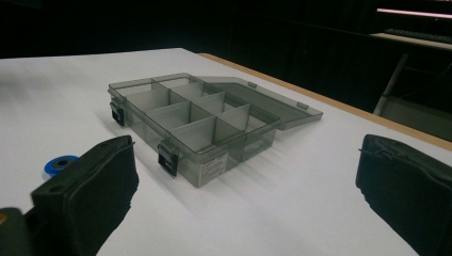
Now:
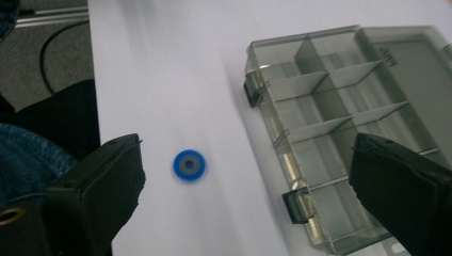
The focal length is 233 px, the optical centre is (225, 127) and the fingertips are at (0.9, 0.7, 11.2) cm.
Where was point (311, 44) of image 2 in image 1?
[159, 84]
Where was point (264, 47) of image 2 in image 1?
[123, 88]
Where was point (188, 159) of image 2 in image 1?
[62, 160]
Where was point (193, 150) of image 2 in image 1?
[67, 155]
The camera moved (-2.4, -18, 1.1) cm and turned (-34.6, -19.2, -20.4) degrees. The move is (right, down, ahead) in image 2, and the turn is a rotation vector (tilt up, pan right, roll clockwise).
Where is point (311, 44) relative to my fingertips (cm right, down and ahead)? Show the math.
Match in image 1: (159, 84)
Lens distortion: small
Without the rotation = (159, 84) rotated by (34.6, 19.2, 20.4) degrees = (288, -115)
Parallax in y = -115 - 44 = -159 px
Pixels from centre = -115 - 127 = -242 px
Depth = (focal length × move down - pixels from centre × move ahead) / parallax = (233 × (-18) - (-242) × 1.1) / (-159) = (-4194 - (-266.2)) / (-159) = -3927.8 / (-159) = 24.7 cm
Right of the camera = (x - centre x) × depth / focal length = (311 - 225) × 24.7 / 233 = 9.1 cm
Down from the camera = (y - centre y) × depth / focal length = (44 - 127) × 24.7 / 233 = -8.8 cm
Offset = (right, down, depth) - fingertips = (9.1, -8.8, 24.7) - (0.9, 0.7, 11.2) = (8.2, -9.5, 13.5) cm
Is that point where the fingertips would close? no
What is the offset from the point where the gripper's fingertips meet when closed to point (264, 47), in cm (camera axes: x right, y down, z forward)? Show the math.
Match in image 1: (123, 88)
Lens distortion: small
Without the rotation = (123, 88) rotated by (34.6, 19.2, 20.4) degrees = (242, -118)
Parallax in y = -118 - 47 = -165 px
Pixels from centre = -118 - 127 = -245 px
Depth = (focal length × move down - pixels from centre × move ahead) / parallax = (233 × (-18) - (-245) × 1.1) / (-165) = (-4194 - (-269.5)) / (-165) = -3924.5 / (-165) = 23.8 cm
Right of the camera = (x - centre x) × depth / focal length = (264 - 225) × 23.8 / 233 = 4.0 cm
Down from the camera = (y - centre y) × depth / focal length = (47 - 127) × 23.8 / 233 = -8.2 cm
Offset = (right, down, depth) - fingertips = (4.0, -8.2, 23.8) - (0.9, 0.7, 11.2) = (3.1, -8.9, 12.6) cm
Is that point where the fingertips would close? no
